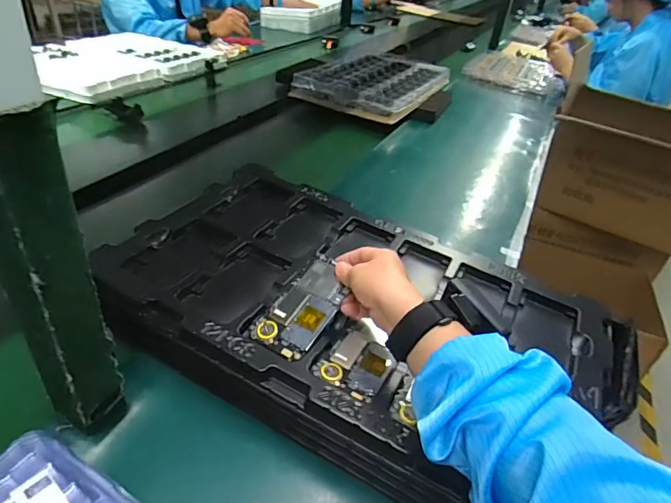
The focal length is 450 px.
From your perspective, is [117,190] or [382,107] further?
[382,107]

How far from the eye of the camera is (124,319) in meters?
0.474

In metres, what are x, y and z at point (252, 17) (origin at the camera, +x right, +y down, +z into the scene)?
(-0.392, -1.100, 2.096)

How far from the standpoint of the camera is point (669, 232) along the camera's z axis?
1.254 m

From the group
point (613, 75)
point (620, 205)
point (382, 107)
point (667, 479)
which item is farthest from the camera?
point (613, 75)

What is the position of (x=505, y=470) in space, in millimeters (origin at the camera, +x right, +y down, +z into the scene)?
(111, 144, 293)

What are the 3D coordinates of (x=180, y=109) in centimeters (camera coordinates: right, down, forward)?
(-44.5, -40.7, 128.2)

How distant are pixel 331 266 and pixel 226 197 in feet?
0.789

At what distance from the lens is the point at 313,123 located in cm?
114.7

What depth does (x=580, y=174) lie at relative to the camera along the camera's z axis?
1271 mm

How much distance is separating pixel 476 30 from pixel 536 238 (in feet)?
5.032

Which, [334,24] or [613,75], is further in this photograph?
[334,24]

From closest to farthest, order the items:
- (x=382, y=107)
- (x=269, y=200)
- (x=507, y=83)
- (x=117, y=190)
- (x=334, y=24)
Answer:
(x=269, y=200) < (x=117, y=190) < (x=382, y=107) < (x=507, y=83) < (x=334, y=24)

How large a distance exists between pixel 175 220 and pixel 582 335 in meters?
0.525

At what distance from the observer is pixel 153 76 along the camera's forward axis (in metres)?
1.203

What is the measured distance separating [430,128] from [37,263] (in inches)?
41.76

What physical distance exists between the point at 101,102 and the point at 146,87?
14.8cm

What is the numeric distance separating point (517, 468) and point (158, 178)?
2.514 feet

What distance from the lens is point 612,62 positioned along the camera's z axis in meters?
1.382

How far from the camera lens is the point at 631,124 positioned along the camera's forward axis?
4.121ft

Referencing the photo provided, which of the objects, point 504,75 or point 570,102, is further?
point 504,75

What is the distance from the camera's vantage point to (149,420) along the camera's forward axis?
1.398ft

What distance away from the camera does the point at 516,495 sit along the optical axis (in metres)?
0.291
